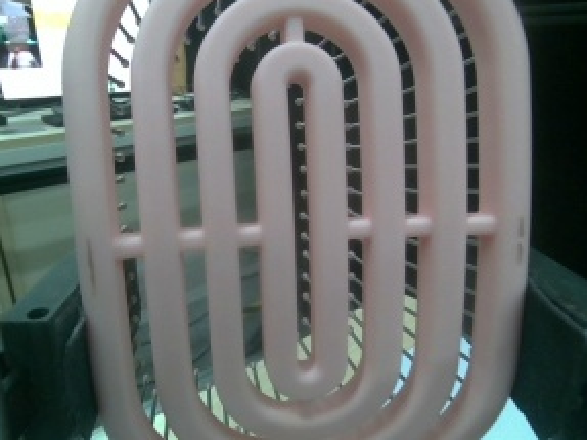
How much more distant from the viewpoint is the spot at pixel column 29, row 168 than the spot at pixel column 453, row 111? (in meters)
0.739 m
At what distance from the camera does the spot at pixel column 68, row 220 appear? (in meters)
1.254 m
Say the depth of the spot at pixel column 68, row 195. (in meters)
1.236 m
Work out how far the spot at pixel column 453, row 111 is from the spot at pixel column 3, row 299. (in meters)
1.421 m
